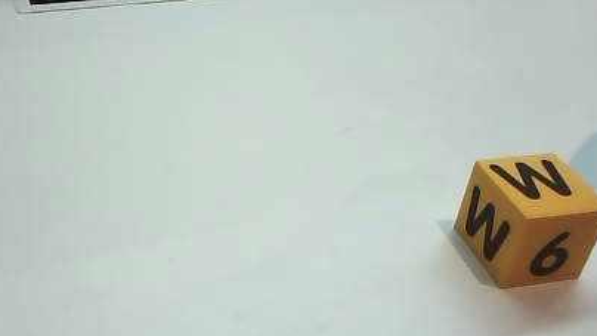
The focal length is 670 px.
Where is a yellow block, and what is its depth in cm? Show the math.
Position in the image: (529, 221)
Opposite edges: (527, 156), (537, 282)
Size in the image = sqrt((537 - 527)^2 + (282 - 156)^2) = 126 px
True size ≈ 6.8 cm
Distance = focal length * true size / size in the image = 670 * 6.8 / 126 = 36.2 cm
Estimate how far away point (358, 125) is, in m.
0.489
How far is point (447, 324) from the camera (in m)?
0.337
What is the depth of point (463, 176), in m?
0.442
